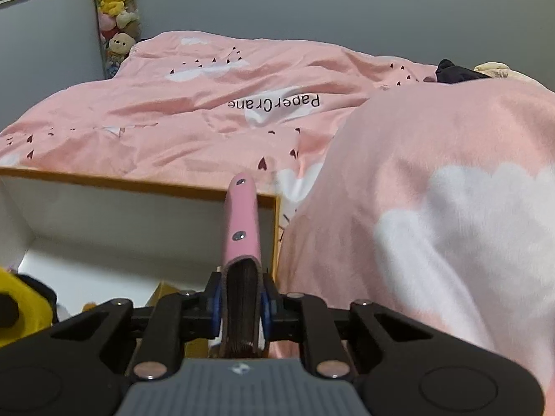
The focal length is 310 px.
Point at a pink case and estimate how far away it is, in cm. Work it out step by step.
Position in the image: (242, 221)
Opposite edges: (225, 219), (258, 219)
Size in pixels = 258 − 225 = 33 px
Actual size ≈ 1.5 cm
Distance from the camera = focal length × actual size / size in pixels = 310 × 1.5 / 33 = 14.1 cm
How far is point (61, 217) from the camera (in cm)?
29.0
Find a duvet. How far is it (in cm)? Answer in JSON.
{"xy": [206, 121], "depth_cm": 53.7}
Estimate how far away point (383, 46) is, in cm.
149.3
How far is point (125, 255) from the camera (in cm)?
31.6
